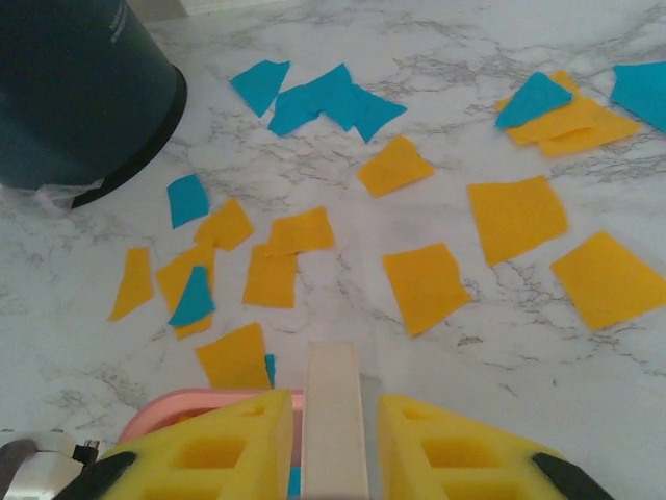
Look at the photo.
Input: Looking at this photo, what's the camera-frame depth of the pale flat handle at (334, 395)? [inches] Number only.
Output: 3.6
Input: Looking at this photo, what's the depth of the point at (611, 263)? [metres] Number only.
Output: 0.242
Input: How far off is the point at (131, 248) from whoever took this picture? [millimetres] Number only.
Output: 368
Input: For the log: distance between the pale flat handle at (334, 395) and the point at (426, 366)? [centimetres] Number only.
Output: 16.6
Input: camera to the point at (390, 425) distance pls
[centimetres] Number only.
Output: 7.4
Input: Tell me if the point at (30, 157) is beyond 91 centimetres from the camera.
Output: No
